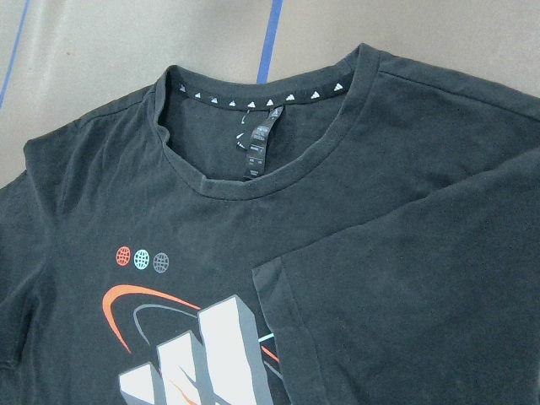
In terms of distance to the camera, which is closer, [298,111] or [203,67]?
[298,111]

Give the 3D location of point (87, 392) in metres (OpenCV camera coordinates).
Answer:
(-0.165, 0.172, 0.349)

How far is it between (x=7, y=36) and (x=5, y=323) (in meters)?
0.391

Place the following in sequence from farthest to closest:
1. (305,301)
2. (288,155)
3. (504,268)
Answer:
1. (288,155)
2. (305,301)
3. (504,268)

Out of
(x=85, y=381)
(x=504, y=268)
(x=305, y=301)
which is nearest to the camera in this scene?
(x=504, y=268)

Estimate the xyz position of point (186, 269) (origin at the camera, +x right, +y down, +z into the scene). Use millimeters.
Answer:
(-71, 58, 328)

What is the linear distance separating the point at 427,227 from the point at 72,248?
332 mm

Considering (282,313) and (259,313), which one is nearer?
(282,313)

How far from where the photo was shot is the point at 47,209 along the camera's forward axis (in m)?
0.409

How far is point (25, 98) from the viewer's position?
0.488 m

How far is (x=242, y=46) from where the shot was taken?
35.0cm

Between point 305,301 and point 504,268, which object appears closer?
point 504,268

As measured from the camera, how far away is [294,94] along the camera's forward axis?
308 millimetres

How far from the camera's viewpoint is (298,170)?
0.294 metres

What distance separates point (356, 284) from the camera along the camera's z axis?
262 mm

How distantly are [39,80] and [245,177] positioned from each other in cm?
33.9

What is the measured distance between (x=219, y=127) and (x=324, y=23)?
122mm

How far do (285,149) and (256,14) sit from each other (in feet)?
0.445

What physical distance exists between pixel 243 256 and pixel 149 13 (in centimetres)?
28.6

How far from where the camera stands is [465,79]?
0.255 metres

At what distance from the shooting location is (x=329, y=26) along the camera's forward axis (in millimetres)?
314

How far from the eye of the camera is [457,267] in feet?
0.781

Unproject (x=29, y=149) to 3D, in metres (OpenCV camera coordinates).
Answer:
(-0.263, -0.056, 0.423)
